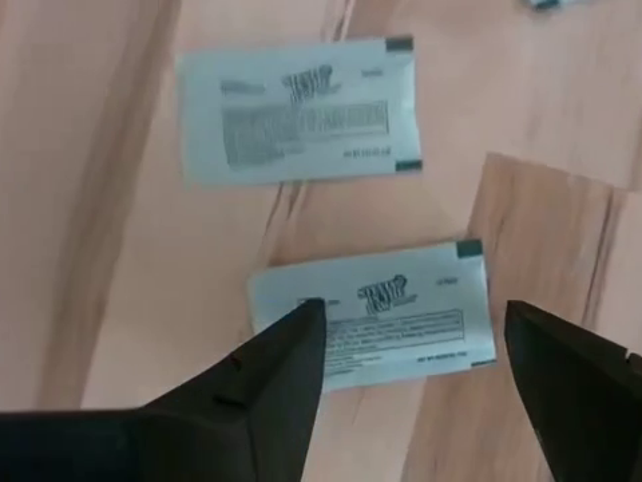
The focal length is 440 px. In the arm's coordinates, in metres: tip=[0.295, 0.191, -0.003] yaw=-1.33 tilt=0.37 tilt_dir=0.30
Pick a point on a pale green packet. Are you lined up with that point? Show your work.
Pale green packet: pixel (372, 315)
Spot straight below the gripper: (424, 315)
Offset right in the picture: about -0.012 m
Offset up in the picture: about 0.001 m
Picture right, in the arm's axes = (cos(yaw), sin(yaw)) = (cos(-1.33), sin(-1.33)) = (0.238, -0.971)
Picture up, in the arm's axes = (-sin(yaw), cos(yaw)) = (0.971, 0.238)
Move = offset right * picture right + offset up * picture up = -0.012 * (0.238, -0.971) + 0.001 * (0.971, 0.238) = (-0.002, 0.012) m
New position = tip + move = (0.295, 0.191) + (-0.002, 0.012) = (0.293, 0.203) m
Length of the move = sqrt((-0.002)^2 + 0.012^2) = 0.012 m
Lined up (within 0.02 m)? 0.012 < 0.02, so yes
